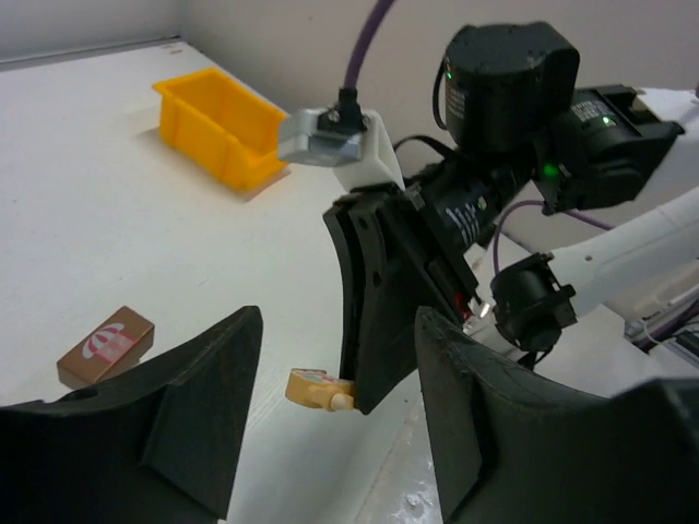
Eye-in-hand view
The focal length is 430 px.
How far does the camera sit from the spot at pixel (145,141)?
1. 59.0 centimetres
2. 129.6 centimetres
1
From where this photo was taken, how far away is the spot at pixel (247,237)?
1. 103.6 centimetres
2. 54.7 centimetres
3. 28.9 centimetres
2
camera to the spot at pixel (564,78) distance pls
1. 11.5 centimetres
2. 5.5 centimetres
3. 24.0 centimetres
3
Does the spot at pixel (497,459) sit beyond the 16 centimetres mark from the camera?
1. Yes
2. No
2
